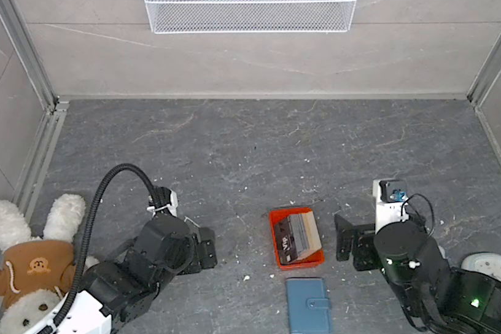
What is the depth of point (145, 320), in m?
0.856
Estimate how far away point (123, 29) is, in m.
1.096
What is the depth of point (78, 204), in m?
0.921
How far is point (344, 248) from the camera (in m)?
0.685
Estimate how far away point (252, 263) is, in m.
0.932
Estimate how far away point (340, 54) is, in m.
1.166
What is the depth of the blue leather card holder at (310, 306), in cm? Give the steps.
Physical size ≈ 8.7 cm
Opposite edges: (288, 306), (333, 306)
Size in the image = 333 − 288 = 45 px
Focal length ≈ 450 px
Depth = focal length × physical size / size in the image = 450 × 8.7 / 45 = 87.0 cm
